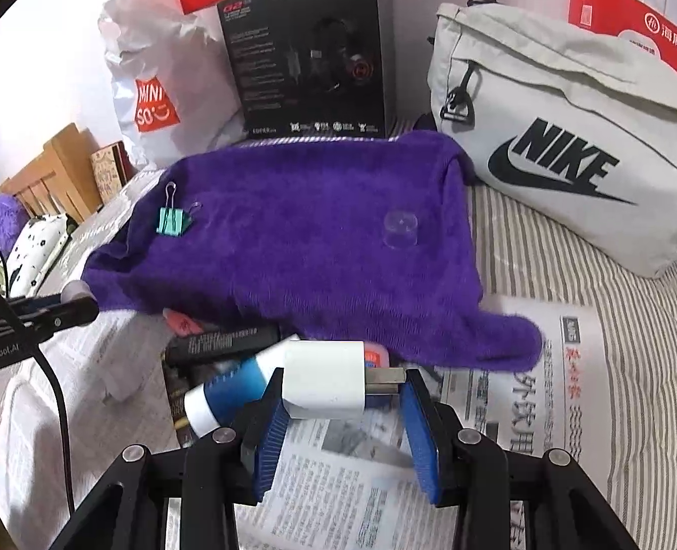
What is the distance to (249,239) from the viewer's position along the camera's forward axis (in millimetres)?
270

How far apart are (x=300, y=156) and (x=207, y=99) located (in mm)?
192

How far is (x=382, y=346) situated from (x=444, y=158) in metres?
0.19

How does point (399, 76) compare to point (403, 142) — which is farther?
point (399, 76)

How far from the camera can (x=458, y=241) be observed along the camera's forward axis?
0.20m

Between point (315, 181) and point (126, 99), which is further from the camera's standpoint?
point (126, 99)

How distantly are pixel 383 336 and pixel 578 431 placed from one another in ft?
0.45

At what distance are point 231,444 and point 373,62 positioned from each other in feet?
1.27

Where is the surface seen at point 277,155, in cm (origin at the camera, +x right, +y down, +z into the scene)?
(-6.9, -13.6, 33.0)

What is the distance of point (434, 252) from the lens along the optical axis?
0.755 feet

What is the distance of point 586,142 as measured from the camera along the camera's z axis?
0.18 metres

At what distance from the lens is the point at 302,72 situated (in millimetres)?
340

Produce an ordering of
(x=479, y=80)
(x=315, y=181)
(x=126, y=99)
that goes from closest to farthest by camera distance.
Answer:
(x=479, y=80), (x=315, y=181), (x=126, y=99)

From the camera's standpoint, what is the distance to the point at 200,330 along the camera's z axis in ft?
0.67

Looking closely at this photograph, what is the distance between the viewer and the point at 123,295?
22.8 centimetres

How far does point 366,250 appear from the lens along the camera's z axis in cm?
24.0

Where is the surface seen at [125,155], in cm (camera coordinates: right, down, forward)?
(-58.4, -34.0, 66.1)

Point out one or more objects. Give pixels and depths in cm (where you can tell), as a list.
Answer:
- small clear cap [402, 229]
- white plug adapter [325, 381]: 10.1 cm
